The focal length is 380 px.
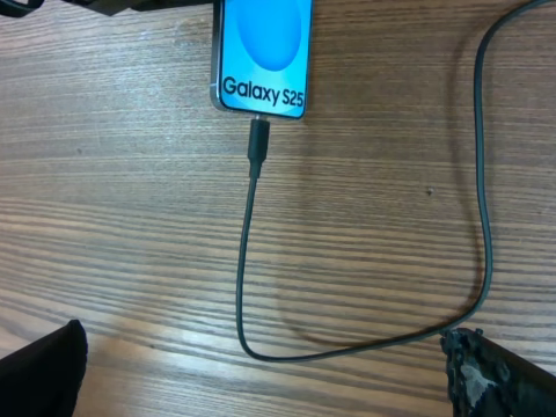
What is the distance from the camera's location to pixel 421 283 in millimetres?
250

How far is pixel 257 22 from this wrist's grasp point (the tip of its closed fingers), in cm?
17.6

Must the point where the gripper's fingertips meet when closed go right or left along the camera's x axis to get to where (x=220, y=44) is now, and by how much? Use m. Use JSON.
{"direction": "left", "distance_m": 0.027}

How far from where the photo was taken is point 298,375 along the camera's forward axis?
28.5cm

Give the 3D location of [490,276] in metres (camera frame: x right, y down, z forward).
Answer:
(0.133, 0.042, 0.237)

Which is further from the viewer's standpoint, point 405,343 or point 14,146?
point 14,146

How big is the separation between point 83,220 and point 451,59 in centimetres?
29.6

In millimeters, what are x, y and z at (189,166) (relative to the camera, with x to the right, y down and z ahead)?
(-66, -31, 277)

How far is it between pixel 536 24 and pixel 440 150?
3.25 inches

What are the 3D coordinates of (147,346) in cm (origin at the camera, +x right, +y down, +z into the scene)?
(-11.1, 11.8, 31.6)

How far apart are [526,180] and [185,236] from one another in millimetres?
230

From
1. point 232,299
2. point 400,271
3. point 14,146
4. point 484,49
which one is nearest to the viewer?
point 484,49

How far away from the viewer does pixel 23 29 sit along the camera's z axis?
294 mm

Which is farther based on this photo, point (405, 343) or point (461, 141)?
point (405, 343)

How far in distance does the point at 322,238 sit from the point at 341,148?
6.2cm

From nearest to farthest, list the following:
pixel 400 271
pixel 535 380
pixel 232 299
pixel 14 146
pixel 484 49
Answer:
pixel 535 380
pixel 484 49
pixel 400 271
pixel 232 299
pixel 14 146

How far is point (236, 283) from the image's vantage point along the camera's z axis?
0.28 meters

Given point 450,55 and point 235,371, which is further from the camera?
point 235,371

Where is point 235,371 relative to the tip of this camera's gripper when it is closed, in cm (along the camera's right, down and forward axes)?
(-3.1, 9.5, 20.4)

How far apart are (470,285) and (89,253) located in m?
0.29

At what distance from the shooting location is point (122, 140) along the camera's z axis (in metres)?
0.29

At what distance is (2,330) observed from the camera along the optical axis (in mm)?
357

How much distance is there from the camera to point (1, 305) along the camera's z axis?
0.35 meters

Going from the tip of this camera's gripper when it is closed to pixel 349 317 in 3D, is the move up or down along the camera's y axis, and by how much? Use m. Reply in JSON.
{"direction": "down", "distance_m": 0.043}

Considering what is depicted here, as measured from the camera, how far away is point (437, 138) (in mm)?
233

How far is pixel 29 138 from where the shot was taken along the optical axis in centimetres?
31.0

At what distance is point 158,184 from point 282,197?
0.10 m
